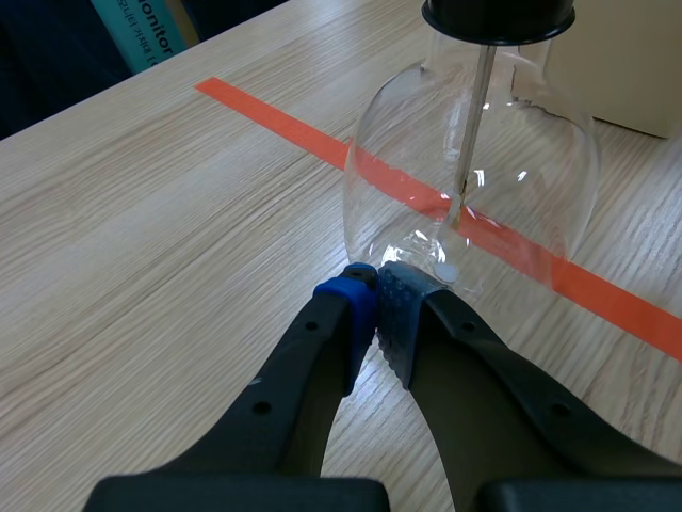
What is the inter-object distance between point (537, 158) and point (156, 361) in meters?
0.232

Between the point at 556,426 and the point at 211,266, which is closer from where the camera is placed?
the point at 556,426

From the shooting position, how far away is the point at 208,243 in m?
0.229

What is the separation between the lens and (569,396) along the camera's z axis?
0.068 metres

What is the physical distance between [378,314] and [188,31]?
435 mm

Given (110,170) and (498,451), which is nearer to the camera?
(498,451)

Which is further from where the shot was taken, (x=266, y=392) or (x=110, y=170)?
(x=110, y=170)

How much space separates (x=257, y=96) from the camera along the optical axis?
31.7 centimetres

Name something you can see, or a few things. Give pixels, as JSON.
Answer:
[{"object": "glass", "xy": [469, 181]}]

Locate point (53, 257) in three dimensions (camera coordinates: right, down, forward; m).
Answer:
(-0.164, -0.004, 0.234)

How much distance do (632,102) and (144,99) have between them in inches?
13.44

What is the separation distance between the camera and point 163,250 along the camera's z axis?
0.752 ft

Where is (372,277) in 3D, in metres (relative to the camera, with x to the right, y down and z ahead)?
(0.008, 0.004, 0.118)

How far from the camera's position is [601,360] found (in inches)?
6.63

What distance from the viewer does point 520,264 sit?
199 millimetres

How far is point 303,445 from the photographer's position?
68 mm

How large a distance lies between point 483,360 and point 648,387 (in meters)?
0.128

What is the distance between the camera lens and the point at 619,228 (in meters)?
0.208
